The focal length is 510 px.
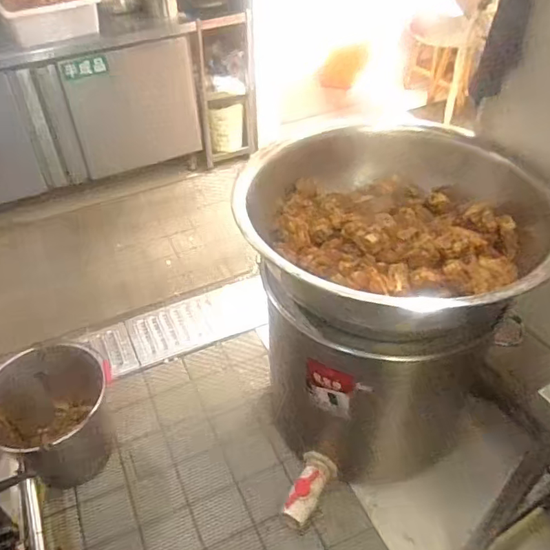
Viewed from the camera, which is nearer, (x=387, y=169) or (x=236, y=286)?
(x=387, y=169)

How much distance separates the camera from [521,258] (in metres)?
1.29

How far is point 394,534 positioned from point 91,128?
2.15m

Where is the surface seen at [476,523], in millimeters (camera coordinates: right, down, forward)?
(533, 660, 1384)

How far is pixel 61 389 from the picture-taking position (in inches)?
64.45

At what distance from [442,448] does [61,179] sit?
6.823ft

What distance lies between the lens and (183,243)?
2.47 meters

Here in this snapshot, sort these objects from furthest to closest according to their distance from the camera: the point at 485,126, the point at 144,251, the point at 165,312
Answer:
1. the point at 144,251
2. the point at 165,312
3. the point at 485,126

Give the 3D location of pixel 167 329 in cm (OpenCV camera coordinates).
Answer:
(-43.5, 22.0, 205.3)

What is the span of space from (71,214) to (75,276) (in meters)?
0.41

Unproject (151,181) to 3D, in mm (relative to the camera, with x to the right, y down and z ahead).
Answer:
(-679, -514, 2782)

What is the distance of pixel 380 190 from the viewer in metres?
1.51

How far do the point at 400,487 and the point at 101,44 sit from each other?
7.200ft

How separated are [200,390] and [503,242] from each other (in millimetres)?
1088

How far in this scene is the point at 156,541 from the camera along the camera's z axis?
141.5cm

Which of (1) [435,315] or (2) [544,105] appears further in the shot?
(2) [544,105]

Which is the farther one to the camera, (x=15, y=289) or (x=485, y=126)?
(x=15, y=289)

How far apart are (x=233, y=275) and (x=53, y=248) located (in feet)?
2.97

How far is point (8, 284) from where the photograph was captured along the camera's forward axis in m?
2.41

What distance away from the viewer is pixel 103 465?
156.1 centimetres

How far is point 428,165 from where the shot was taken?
141.0cm

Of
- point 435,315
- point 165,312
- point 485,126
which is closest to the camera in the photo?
point 435,315

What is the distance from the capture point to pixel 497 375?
5.408 ft
